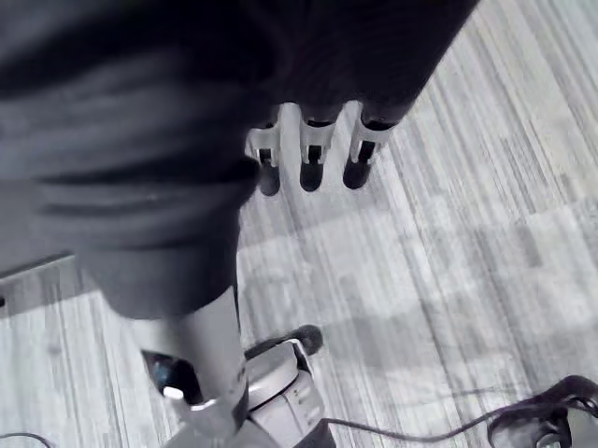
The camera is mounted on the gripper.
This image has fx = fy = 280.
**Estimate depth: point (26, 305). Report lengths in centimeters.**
92.5

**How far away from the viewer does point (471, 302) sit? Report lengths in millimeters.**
560

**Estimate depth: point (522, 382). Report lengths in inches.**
20.5

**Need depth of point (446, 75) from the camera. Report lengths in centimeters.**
62.8

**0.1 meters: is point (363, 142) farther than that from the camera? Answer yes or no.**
yes

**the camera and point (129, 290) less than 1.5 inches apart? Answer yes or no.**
no

